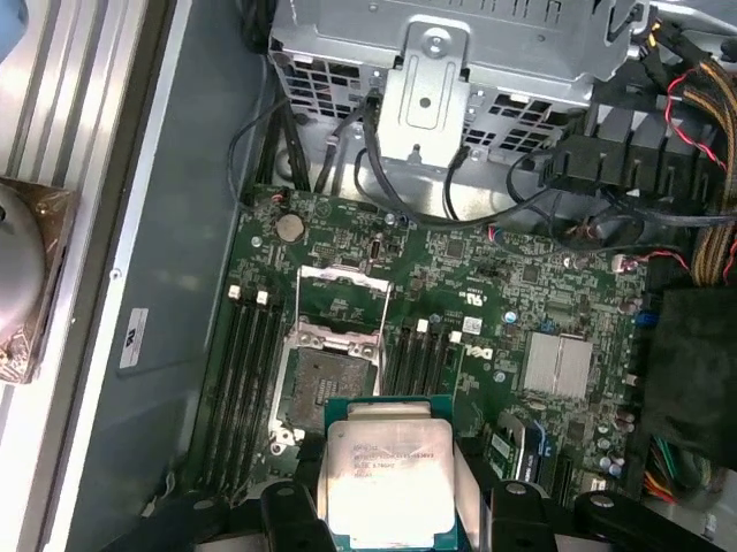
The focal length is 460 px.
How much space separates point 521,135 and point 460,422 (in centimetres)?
21.0

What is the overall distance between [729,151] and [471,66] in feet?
0.488

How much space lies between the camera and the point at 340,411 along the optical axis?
15.7cm

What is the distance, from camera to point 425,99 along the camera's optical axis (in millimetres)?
263

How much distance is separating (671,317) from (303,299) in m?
0.249

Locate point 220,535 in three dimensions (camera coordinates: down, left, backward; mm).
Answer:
(56, 32, -100)

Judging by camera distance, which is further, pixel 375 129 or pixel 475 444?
pixel 375 129

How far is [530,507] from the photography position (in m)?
0.103

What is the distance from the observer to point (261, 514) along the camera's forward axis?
10.5 cm

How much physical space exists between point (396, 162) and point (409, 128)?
2.1 cm

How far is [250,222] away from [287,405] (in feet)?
0.452

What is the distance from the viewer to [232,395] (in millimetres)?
331

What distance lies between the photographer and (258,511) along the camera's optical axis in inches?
4.27

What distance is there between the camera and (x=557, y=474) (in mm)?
324

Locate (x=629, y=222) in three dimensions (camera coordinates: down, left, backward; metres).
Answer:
(-0.043, -0.192, -0.331)

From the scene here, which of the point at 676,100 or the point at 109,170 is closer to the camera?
the point at 109,170

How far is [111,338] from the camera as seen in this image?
0.623 ft

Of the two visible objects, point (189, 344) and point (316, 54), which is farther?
point (189, 344)

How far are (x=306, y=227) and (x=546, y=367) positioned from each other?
7.87 inches

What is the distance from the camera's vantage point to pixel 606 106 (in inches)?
10.25

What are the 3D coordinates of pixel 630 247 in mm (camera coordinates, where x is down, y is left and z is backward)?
(-25, -195, -335)

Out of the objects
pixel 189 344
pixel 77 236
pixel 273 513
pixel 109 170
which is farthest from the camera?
pixel 77 236

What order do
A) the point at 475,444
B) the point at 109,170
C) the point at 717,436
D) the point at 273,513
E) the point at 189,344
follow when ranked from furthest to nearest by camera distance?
the point at 189,344, the point at 717,436, the point at 109,170, the point at 475,444, the point at 273,513
